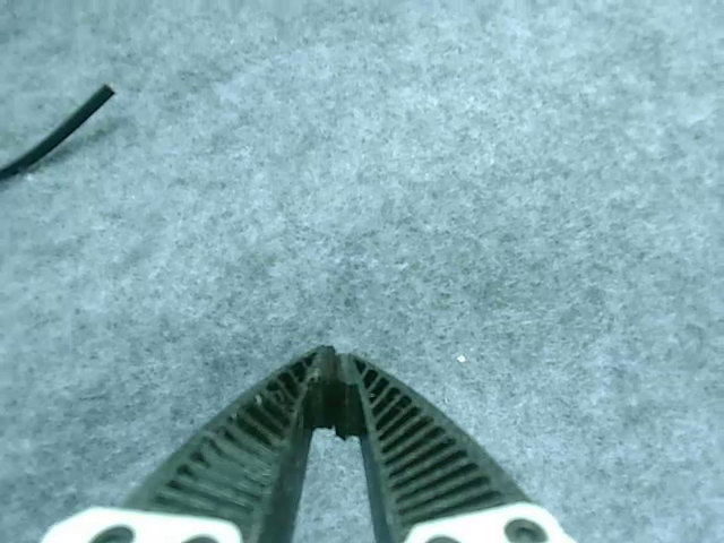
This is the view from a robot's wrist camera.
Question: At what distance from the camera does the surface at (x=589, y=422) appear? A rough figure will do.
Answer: 15 cm.

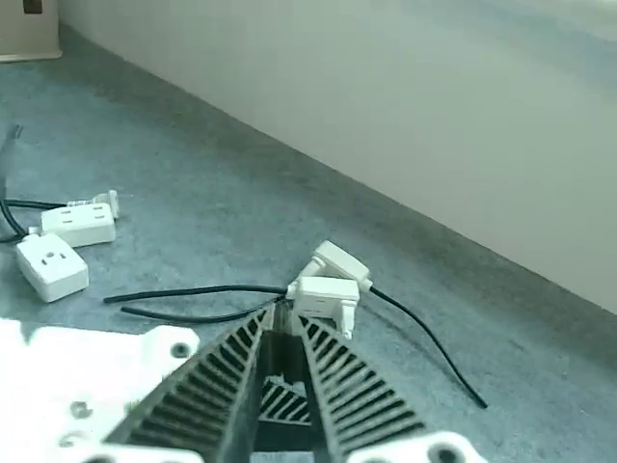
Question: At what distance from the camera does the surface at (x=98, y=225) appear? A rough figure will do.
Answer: 33 cm.

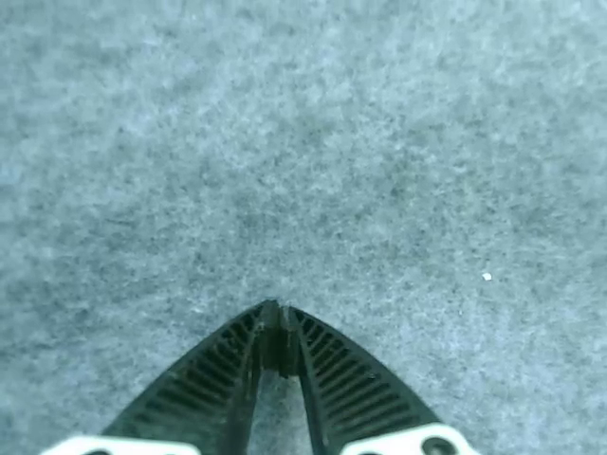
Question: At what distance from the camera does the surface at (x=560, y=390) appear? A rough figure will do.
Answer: 13 cm.

